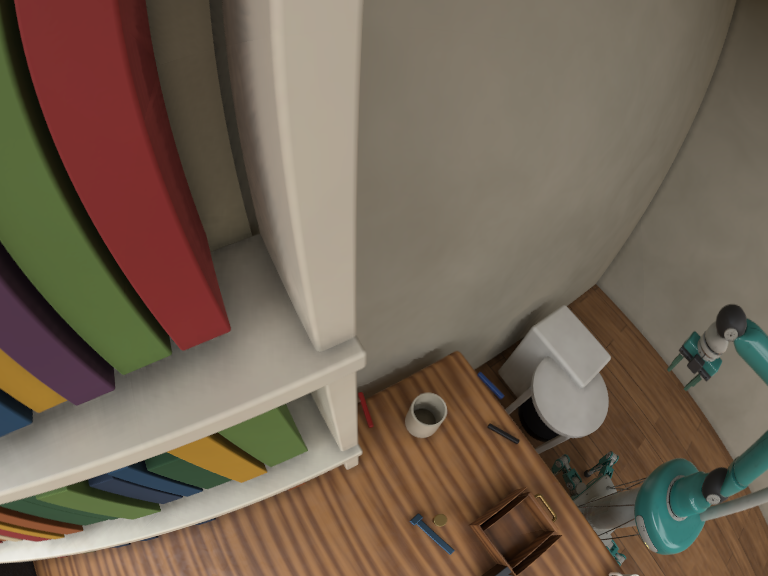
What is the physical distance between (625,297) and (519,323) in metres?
1.328

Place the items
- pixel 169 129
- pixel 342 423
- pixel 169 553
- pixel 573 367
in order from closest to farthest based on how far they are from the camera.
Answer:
pixel 169 129, pixel 342 423, pixel 169 553, pixel 573 367

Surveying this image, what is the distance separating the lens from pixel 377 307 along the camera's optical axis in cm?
76.6

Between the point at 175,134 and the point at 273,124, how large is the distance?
0.184 meters

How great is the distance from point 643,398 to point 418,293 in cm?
214.6

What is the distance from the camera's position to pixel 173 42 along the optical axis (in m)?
0.177

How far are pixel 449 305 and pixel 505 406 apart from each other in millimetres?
1115

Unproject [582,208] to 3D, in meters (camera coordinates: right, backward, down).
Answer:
(0.731, -1.043, -0.293)

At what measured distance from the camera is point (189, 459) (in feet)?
1.136

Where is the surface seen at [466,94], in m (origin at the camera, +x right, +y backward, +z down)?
(0.129, -0.446, -0.303)

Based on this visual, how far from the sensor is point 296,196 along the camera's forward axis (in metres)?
0.157

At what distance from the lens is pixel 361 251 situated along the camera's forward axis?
59.4 centimetres

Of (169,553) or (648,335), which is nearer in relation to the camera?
(169,553)

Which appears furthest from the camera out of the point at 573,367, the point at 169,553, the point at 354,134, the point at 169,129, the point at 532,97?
the point at 573,367

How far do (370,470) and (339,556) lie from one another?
27.6cm

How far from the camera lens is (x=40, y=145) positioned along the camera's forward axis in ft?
0.274

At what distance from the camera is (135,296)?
0.187m

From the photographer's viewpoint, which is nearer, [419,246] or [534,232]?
[419,246]

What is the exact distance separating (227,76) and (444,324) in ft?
3.102

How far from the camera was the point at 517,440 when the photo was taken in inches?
35.81

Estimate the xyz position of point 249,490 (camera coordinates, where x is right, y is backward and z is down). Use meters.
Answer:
(-0.275, -0.550, 0.414)

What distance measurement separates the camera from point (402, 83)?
15.10 inches

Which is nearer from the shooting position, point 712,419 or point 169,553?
point 169,553
